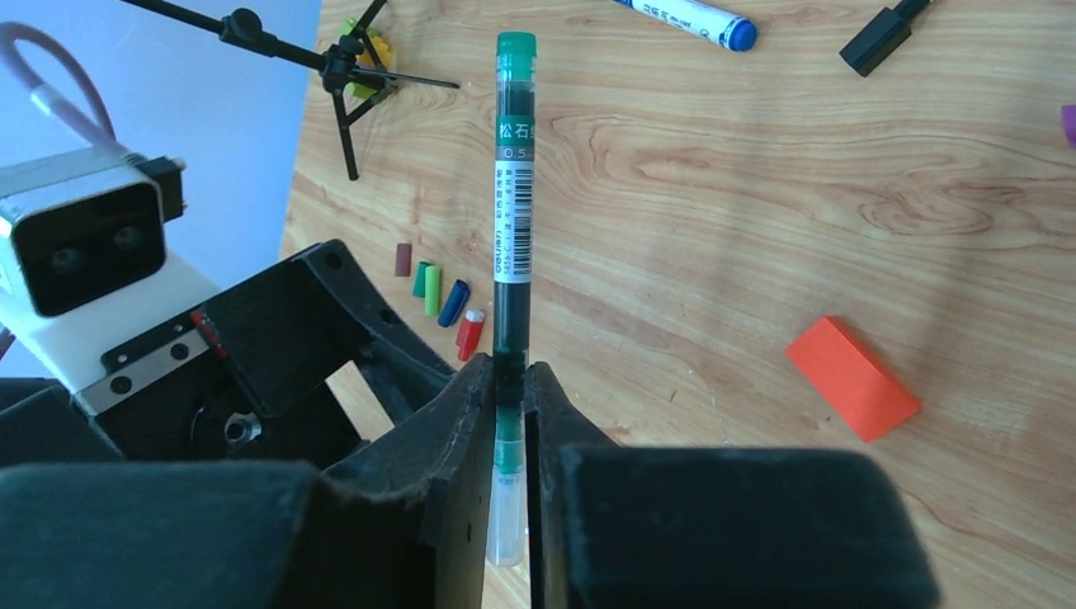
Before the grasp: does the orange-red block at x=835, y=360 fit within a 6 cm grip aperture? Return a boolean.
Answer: True
